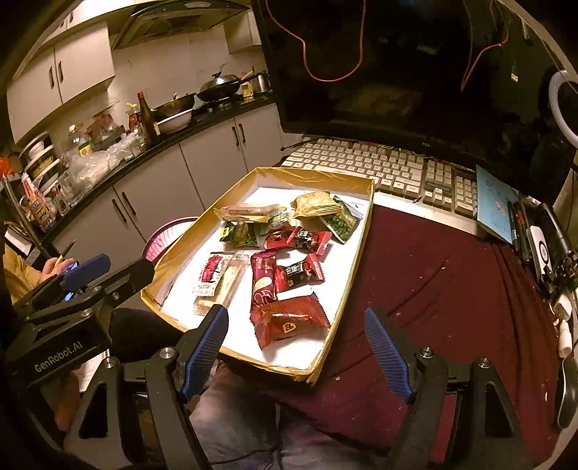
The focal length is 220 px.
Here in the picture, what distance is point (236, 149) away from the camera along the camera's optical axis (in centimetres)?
121.9

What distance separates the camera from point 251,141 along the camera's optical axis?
4.270 feet

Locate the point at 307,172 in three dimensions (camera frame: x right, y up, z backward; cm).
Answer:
(2.0, 12.4, -36.5)

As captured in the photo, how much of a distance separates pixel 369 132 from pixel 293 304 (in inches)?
15.43

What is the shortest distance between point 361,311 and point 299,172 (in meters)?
0.26

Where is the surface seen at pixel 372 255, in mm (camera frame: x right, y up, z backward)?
(91, -11, -254)

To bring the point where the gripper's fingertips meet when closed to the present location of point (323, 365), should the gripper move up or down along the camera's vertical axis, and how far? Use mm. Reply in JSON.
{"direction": "down", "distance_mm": 65}

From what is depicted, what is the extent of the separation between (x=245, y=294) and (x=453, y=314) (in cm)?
22.7

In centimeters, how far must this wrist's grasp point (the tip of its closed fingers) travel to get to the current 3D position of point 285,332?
7.3

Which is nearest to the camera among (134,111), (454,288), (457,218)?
(454,288)

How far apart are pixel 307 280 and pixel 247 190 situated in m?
0.22

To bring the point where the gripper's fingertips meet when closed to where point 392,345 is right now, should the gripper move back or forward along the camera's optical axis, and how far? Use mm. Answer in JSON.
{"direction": "back", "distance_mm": 54}

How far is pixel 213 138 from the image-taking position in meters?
1.05

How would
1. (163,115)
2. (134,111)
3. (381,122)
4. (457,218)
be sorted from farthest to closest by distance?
(163,115)
(134,111)
(381,122)
(457,218)

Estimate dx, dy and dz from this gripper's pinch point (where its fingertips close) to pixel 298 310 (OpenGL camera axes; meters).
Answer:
(0.002, -0.021, -0.066)

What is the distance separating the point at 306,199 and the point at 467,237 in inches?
9.88

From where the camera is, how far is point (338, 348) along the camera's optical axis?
0.584 ft

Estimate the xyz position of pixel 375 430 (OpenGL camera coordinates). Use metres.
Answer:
(0.059, -0.136, -0.115)

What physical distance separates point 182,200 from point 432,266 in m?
1.12

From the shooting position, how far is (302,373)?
0.14 m

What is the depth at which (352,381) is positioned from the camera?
0.498ft

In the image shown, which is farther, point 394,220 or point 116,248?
point 116,248

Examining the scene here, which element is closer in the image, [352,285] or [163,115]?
[352,285]

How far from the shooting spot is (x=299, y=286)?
0.793ft

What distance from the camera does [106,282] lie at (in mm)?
87

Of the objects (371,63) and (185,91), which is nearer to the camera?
(371,63)

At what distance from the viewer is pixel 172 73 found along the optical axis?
1.03m
